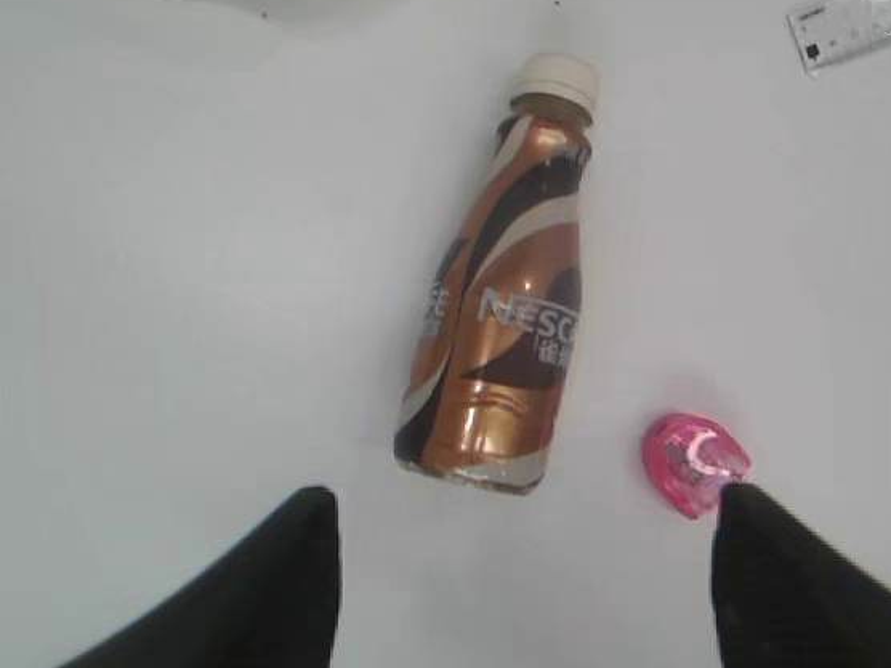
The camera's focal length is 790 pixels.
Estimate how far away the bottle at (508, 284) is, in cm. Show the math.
Real size ≈ 16.0 cm
Opposite edges: (463, 482), (561, 53)
Size in pixels = √((561 − 463)² + (482 − 53)²) = 440 px
Distance = focal length × real size / size in pixels = 790 × 16.0 / 440 = 28.7 cm
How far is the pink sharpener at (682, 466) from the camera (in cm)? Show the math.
Real size ≈ 3.7 cm
Opposite edges: (658, 491), (723, 426)
Size in pixels = √((723 − 658)² + (491 − 426)²) = 92 px
Distance = focal length × real size / size in pixels = 790 × 3.7 / 92 = 31.8 cm
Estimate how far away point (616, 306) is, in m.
0.334
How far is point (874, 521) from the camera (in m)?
0.349
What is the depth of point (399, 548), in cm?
32.0
